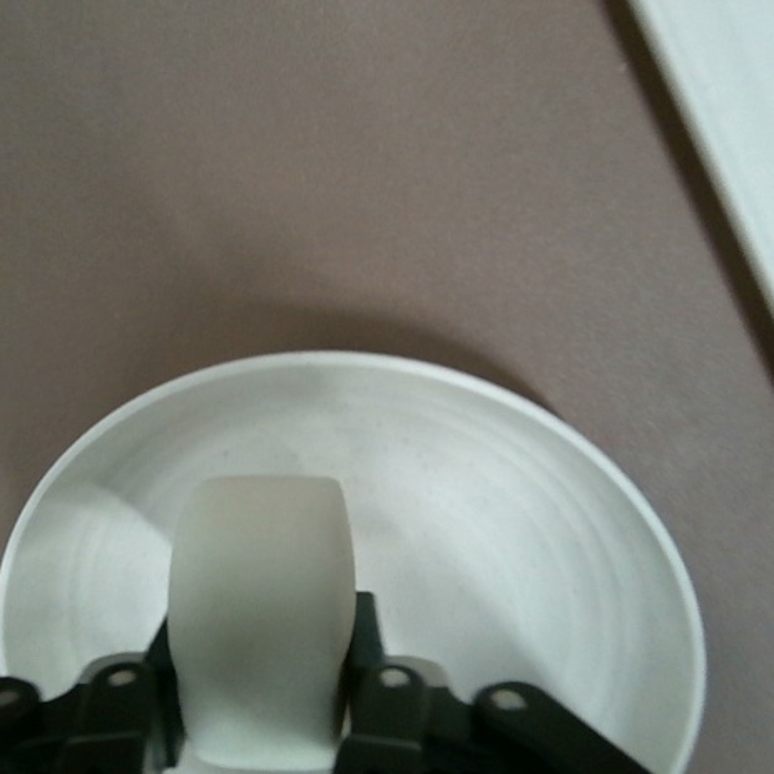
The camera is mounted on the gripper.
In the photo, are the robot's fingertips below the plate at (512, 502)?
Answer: Yes
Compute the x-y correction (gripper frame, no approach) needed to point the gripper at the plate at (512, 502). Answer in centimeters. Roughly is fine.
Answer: Right by 6 centimeters, then up by 4 centimeters
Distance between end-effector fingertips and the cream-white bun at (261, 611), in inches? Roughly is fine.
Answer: 2 inches
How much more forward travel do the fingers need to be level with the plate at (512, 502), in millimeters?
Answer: 16 millimeters
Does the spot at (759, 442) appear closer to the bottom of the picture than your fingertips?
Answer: No
